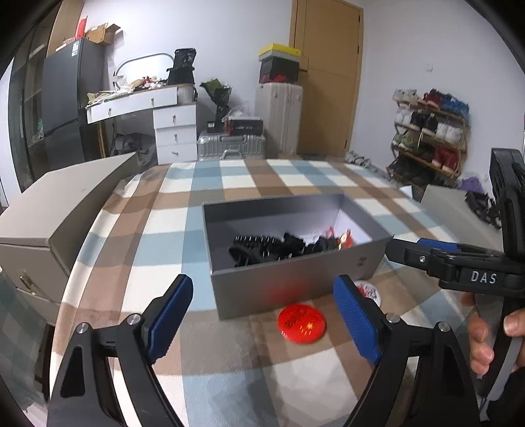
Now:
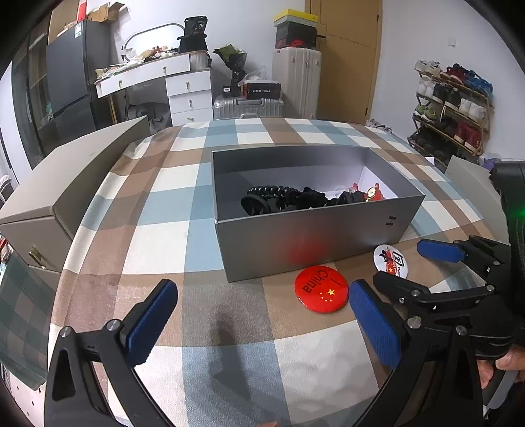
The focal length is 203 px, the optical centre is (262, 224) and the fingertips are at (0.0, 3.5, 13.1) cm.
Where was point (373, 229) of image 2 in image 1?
[346, 270]
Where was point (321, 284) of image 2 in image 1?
[301, 320]
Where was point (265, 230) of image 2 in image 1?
[252, 279]
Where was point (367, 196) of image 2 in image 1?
[339, 242]
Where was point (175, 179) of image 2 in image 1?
[166, 222]
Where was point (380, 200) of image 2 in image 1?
[351, 246]
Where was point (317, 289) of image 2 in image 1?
[297, 324]
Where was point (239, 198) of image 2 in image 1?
[226, 246]
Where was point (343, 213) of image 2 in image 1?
[318, 261]
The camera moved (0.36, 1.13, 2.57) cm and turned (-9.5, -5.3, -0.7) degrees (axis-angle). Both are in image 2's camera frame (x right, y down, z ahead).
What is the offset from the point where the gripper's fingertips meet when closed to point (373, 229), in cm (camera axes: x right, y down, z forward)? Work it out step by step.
In image 1: (346, 270)
Lens distortion: too large to triangulate
Depth ≈ 15.0 cm
Right of the camera ≈ 9.1 cm
Down from the camera ≈ 0.4 cm
From the fingertips = (right, down, depth) − fingertips = (9.1, 0.4, 15.0) − (0.0, 3.5, 13.1) = (9.1, -3.1, 1.9) cm
Between the fingers? no
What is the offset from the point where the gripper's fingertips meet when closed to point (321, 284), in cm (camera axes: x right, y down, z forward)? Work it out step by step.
In image 1: (301, 320)
Lens distortion: small
Corrected for the turn = (301, 320) rotated by (9.5, 5.3, 0.7) degrees = (317, 284)
Parallax in x = 317 − 321 = -4 px, too small to triangulate
Depth ≈ 14.5 cm
Right of the camera ≈ 4.4 cm
Down from the camera ≈ 4.6 cm
From the fingertips = (right, down, depth) − fingertips = (4.4, 4.6, 14.5) − (0.0, 3.5, 13.1) = (4.4, 1.1, 1.4) cm
Between the fingers? maybe
